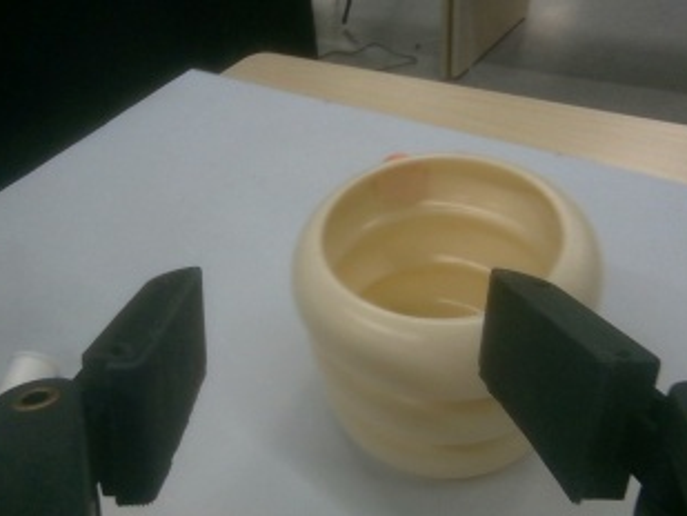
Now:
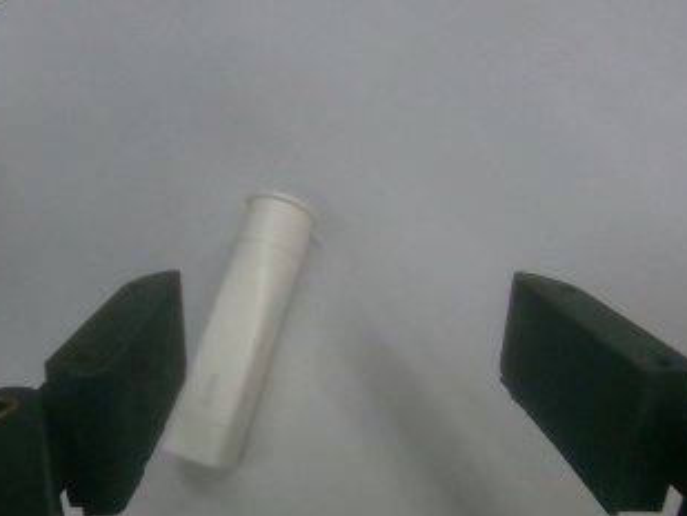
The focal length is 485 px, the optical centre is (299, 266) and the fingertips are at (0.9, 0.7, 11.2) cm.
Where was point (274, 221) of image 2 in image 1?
[23, 369]
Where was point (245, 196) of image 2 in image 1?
[8, 357]
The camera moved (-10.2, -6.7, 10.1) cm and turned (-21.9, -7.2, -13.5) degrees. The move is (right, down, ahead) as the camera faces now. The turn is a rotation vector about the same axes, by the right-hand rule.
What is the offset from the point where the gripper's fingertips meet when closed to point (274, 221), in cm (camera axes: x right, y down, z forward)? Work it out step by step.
In image 1: (23, 369)
Lens distortion: small
Without the rotation = (23, 369) rotated by (21.9, 7.2, 13.5) degrees = (101, 124)
Disparity in x = 101 - 274 = -173 px
Pixels from centre = 101 - 299 = -198 px
Depth = (focal length × move right - pixels from centre × move ahead) / disparity = (485 × (-10.2) - (-198) × 10.1) / (-173) = (-4947 - (-1999.8)) / (-173) = -2947.2 / (-173) = 17.0 cm
Right of the camera = (x - centre x) × depth / focal length = (274 - 299) × 17.0 / 485 = -0.9 cm
Down from the camera = (y - centre y) × depth / focal length = (221 - 266) × 17.0 / 485 = -1.6 cm
Offset = (right, down, depth) - fingertips = (-0.9, -1.6, 17.0) - (0.9, 0.7, 11.2) = (-1.8, -2.3, 5.8) cm
Is that point where the fingertips would close? no
